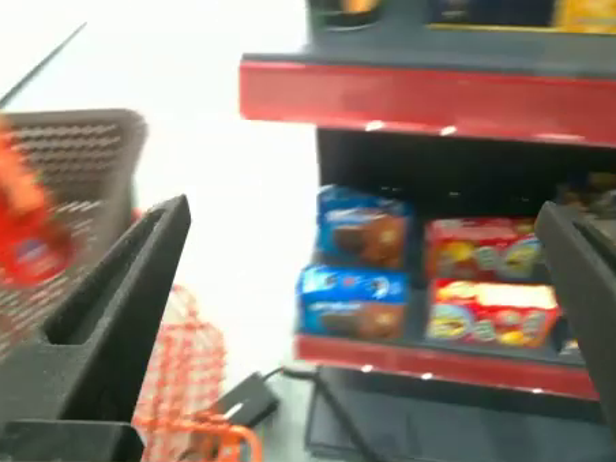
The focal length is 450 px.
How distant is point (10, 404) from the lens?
66 millimetres

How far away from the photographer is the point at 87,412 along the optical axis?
73 millimetres

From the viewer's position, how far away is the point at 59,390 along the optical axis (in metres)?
0.068

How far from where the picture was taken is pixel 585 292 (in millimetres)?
97

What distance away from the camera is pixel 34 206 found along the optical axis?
1.159 ft

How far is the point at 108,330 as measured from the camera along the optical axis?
0.081 metres

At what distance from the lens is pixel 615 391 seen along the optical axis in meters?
0.086

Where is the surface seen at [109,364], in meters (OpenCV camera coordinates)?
(-0.035, 0.024, 0.080)

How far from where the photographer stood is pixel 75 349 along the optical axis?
0.076m

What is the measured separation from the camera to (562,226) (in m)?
0.110

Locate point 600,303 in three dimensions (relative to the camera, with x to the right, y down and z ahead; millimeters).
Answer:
(62, 15, 91)

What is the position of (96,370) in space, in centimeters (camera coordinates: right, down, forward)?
(-3.5, 2.3, 7.5)
